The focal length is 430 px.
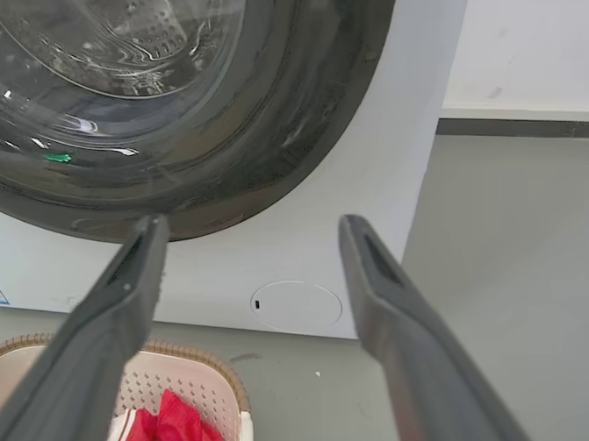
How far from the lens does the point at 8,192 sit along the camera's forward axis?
413mm

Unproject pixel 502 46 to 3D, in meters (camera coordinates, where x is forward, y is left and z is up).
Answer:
(0.887, -0.408, 0.344)

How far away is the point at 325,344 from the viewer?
611 mm

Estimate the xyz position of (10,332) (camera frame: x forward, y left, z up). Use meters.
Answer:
(0.608, 0.422, -0.169)

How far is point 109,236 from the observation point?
1.427 feet

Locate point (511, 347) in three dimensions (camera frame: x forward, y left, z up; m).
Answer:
(0.612, -0.285, -0.168)

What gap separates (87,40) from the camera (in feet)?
1.283

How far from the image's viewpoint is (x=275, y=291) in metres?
0.535

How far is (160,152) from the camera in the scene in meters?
0.393

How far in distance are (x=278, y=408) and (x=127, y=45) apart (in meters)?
0.448

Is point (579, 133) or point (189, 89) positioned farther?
point (579, 133)

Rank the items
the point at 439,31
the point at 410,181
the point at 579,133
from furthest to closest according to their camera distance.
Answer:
the point at 579,133 → the point at 410,181 → the point at 439,31

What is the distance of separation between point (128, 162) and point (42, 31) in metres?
0.151

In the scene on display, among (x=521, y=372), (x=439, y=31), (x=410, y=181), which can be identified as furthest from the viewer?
(x=521, y=372)

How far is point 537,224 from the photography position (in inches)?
31.25

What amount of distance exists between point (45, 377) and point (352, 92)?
27.9cm

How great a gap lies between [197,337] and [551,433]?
1.451ft

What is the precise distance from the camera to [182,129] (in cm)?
38.1

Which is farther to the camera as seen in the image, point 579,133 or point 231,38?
point 579,133

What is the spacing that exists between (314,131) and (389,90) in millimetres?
72

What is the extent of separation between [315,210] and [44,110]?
0.290m

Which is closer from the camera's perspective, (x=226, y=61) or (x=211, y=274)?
(x=226, y=61)

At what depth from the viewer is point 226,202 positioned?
15.63 inches
